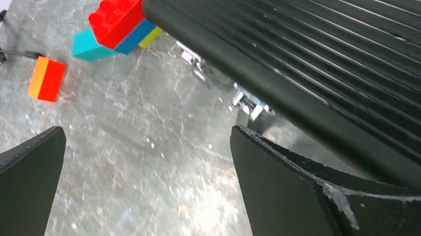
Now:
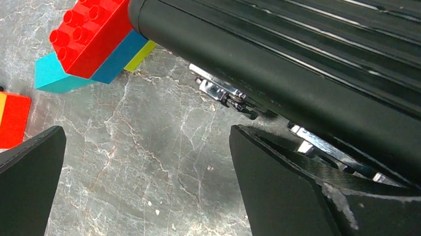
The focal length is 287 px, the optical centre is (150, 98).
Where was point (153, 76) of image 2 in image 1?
[158, 51]
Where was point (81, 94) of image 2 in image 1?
[105, 63]
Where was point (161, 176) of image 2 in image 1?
[158, 121]
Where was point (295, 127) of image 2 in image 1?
[234, 82]
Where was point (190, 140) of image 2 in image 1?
[179, 97]
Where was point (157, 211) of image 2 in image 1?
[152, 145]
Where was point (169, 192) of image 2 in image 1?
[161, 132]
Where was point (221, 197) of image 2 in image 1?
[195, 134]
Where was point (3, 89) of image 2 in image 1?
[44, 56]
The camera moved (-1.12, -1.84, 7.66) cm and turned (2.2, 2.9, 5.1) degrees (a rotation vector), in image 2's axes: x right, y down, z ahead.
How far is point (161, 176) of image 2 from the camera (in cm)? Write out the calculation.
Match in image 1: (158, 121)
Lens distortion: small
Corrected for the turn = (158, 121) rotated by (-2.2, -2.9, -5.1) degrees = (146, 132)
Parallax in y = 132 − 176 = -44 px
Pixels from centre = 132 − 98 = 34 px
Depth = (focal length × move down − pixels from centre × move ahead) ÷ parallax = (287 × (-1.84) − 34 × 7.66) ÷ (-44) = (-528.08 − 260.44) ÷ (-44) = -788.52 ÷ (-44) = 17.9 cm
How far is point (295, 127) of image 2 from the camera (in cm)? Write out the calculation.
Match in image 1: (234, 82)
Lens distortion: small
Corrected for the turn = (234, 82) rotated by (-2.2, -2.9, -5.1) degrees = (217, 87)
Parallax in x = 217 − 295 = -78 px
Pixels from centre = 217 − 150 = 67 px
Depth = (focal length × move right − pixels from centre × move ahead) ÷ parallax = (287 × (-1.12) − 67 × 7.66) ÷ (-78) = (-321.44 − 513.22) ÷ (-78) = -834.66 ÷ (-78) = 10.7 cm
